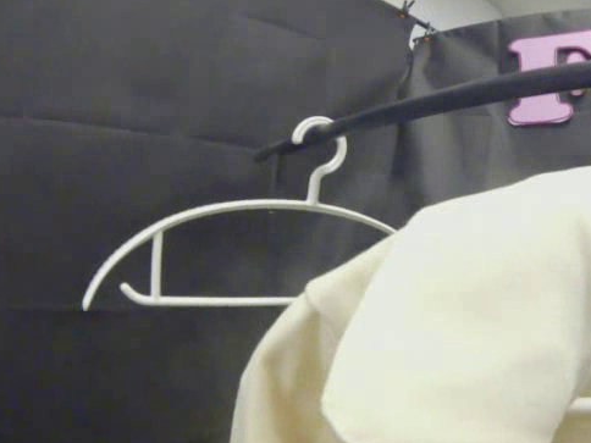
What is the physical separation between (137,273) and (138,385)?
25.7cm

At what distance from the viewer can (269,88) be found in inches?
38.18

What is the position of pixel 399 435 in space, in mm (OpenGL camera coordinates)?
(19, -54, -73)

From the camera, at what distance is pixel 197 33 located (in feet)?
2.84

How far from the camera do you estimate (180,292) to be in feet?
2.62

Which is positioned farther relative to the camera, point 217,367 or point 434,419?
point 217,367

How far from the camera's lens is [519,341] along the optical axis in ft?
0.25

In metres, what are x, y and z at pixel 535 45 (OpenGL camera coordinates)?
(0.652, 0.631, -0.898)

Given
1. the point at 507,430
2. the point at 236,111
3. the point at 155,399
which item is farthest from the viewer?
the point at 236,111

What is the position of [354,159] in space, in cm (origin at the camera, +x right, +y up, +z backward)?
(15.9, 19.8, -107.4)

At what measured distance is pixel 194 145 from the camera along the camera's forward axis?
2.797ft

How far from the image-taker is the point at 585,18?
78.1 cm

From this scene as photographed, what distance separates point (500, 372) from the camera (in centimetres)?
7.5

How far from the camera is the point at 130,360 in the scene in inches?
28.31

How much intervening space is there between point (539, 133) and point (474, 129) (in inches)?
7.70

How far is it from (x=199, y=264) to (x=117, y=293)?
0.20m

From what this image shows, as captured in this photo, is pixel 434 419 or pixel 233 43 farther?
pixel 233 43

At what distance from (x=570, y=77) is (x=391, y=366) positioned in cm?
20.0

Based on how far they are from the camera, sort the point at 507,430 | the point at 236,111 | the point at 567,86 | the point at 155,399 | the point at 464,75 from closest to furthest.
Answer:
1. the point at 507,430
2. the point at 567,86
3. the point at 155,399
4. the point at 236,111
5. the point at 464,75

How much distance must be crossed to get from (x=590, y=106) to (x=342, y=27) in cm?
80.3

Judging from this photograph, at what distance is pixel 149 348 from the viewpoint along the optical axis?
2.448 ft

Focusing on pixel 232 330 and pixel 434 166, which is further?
pixel 434 166

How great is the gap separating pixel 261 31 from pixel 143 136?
47.1 centimetres
